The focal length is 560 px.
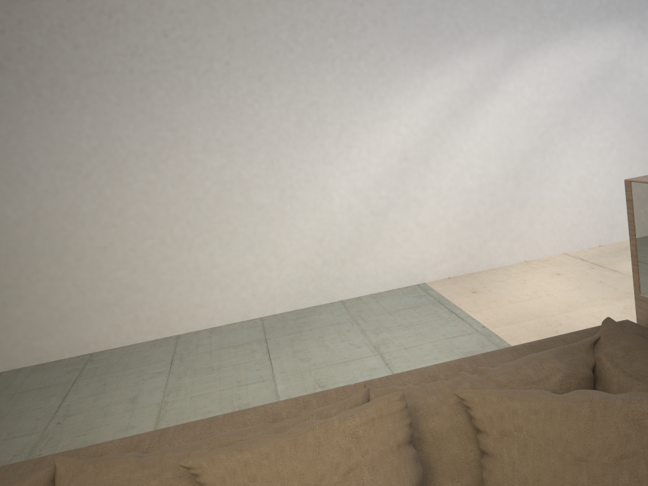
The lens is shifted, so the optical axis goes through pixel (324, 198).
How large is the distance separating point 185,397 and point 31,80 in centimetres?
224

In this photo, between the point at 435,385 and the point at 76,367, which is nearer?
the point at 435,385

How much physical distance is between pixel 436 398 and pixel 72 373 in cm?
299

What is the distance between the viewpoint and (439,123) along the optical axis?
4081 millimetres

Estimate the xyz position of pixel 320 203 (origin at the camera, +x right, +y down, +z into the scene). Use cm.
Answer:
(-2, 3, 399)

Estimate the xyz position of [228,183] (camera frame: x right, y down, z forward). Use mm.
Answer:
(-662, -109, 3864)

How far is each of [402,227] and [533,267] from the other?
102 cm

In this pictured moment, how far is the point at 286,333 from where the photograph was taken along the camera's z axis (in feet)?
11.8

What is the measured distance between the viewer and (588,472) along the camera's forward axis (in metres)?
0.99

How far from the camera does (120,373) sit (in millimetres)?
3382

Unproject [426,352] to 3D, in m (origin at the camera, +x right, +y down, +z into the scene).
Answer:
(0.55, 0.82, 3.00)

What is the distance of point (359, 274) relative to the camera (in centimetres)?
410

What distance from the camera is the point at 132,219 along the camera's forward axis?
378cm

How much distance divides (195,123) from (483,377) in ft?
9.61

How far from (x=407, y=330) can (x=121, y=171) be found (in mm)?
2128

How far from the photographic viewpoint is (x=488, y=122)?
414 centimetres

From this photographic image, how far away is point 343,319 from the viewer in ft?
12.1

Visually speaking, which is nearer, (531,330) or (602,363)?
(602,363)

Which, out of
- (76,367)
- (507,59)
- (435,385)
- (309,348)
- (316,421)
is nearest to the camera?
(316,421)

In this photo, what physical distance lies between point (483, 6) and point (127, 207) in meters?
2.88

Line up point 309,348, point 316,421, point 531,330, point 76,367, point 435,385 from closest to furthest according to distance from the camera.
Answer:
point 316,421 < point 435,385 < point 531,330 < point 309,348 < point 76,367

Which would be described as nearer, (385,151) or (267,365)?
(267,365)

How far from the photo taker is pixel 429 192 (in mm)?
4122
